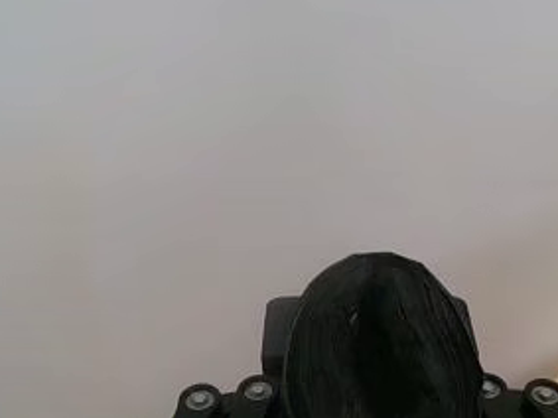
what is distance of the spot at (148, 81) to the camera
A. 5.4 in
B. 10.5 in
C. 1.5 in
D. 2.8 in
B.

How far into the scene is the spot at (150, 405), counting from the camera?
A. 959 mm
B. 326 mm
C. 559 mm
B.

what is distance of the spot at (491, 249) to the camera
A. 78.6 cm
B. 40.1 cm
B.

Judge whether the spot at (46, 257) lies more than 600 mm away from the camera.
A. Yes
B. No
B.

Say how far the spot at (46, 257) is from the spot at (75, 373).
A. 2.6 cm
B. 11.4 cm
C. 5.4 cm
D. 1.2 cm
C.

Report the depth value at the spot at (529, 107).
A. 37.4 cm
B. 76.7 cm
A.

